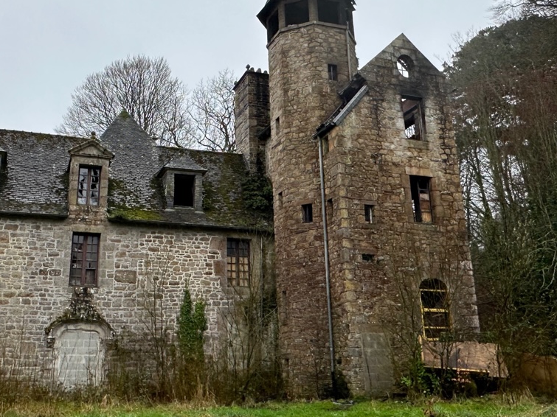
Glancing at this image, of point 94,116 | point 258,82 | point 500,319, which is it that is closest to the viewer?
point 500,319

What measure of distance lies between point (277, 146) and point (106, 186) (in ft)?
16.1

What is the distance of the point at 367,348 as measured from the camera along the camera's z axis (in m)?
15.4

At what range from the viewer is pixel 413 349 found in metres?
14.3

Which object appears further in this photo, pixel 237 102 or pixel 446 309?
pixel 237 102

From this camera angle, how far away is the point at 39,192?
1706 centimetres

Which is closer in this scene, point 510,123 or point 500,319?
point 500,319

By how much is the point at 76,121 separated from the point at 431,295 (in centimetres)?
2069

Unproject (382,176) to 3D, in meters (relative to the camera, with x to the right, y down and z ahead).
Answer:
(2.61, -0.83, 16.93)

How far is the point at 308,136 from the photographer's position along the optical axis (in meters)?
17.8

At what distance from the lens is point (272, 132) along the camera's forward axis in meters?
19.5

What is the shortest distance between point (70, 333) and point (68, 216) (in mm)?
2930

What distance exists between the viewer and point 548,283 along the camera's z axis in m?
15.8

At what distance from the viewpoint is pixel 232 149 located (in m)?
29.2

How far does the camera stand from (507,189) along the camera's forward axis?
18.6 metres

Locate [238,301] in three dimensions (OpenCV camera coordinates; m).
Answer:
(-1.08, 2.46, 17.69)

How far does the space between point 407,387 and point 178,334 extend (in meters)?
5.78

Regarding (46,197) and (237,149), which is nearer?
(46,197)

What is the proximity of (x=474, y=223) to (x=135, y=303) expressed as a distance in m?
11.3

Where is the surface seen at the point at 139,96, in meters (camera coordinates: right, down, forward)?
(-6.74, -5.43, 30.97)

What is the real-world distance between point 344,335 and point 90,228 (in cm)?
695

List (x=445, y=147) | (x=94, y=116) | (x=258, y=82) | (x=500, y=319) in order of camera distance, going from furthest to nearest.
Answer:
(x=94, y=116) → (x=258, y=82) → (x=445, y=147) → (x=500, y=319)

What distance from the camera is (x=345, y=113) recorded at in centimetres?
1683
